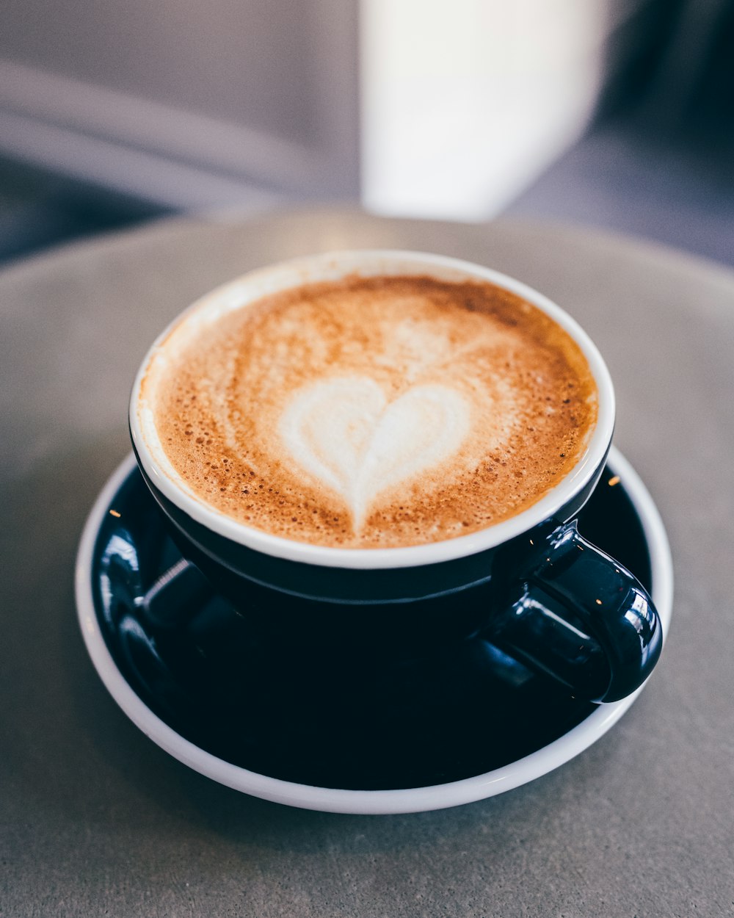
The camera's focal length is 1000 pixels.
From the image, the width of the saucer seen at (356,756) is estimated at 0.119 meters.
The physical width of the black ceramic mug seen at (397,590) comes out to 0.099 meters.
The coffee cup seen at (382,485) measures 0.115 meters across.
